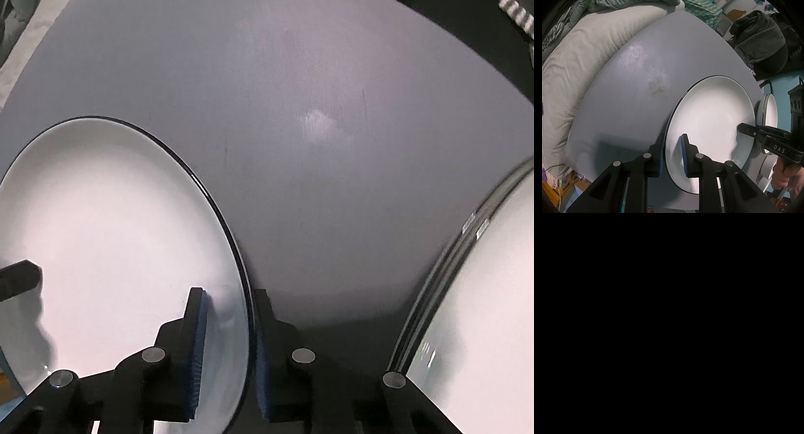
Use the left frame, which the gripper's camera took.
(1) The grey table near <310, 112> — depth?
[A] 61 mm
[B] 123 mm
[C] 30 mm
Solution: [B]
(2) Tell me the distance from the camera to the point at <105, 394>.
[A] 98 mm
[B] 60 mm
Solution: [B]
(3) Estimate the distance that separates the point at <105, 394> and the grey table near <310, 112>.
[A] 61 mm
[B] 126 mm
Solution: [B]
(4) So how far away from us is the point at <129, 148> in this picture?
[A] 25 mm
[B] 116 mm
[C] 54 mm
Solution: [B]
